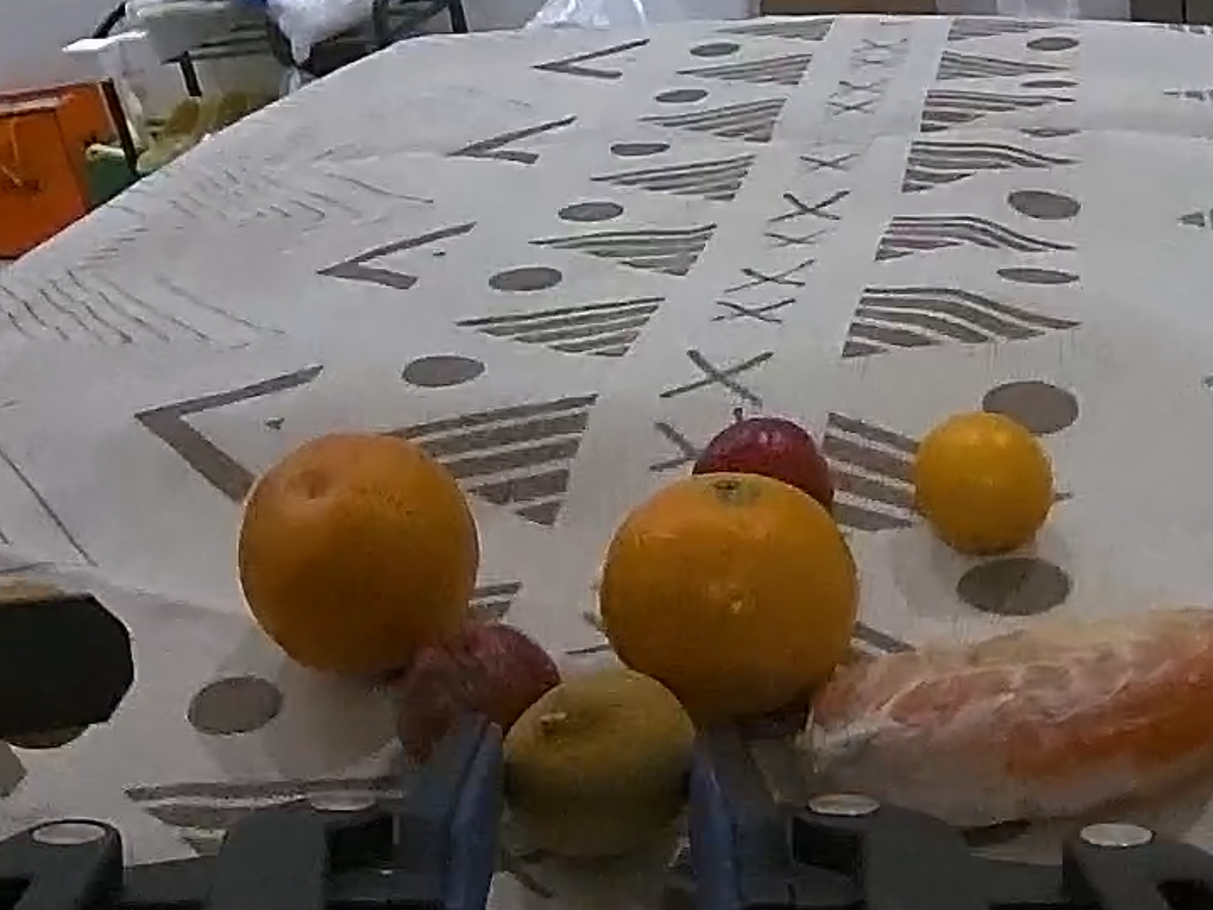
After mirroring the image left-to-right, would the pale peeled segment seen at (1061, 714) sit to the right or left of the small orange fruit seen at (357, 538)? Format: JSON
Answer: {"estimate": "left"}
If you rotated this photo by 180 degrees, would the small orange fruit seen at (357, 538) be the higher of the two, compared with the pale peeled segment? Format: JSON
Answer: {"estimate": "no"}
Would the left arm have the shorter reach to the small orange fruit seen at (357, 538), if arms stood at the photo's left and right edges? Format: JSON
Answer: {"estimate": "yes"}
Should the camera pan left to bring the pale peeled segment to the centre of the shot? Format: JSON
Answer: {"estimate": "no"}
